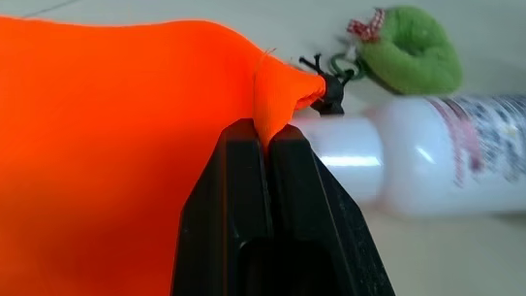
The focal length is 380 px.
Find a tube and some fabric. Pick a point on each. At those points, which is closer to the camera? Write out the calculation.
Tube: at (434, 164), depth ≈ 12.8 cm
Fabric: at (284, 97), depth ≈ 9.9 cm
Compare the depths: 9.9 < 12.8
Answer: fabric
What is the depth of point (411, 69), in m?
0.212
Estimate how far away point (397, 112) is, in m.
0.140
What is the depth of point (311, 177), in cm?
6.9
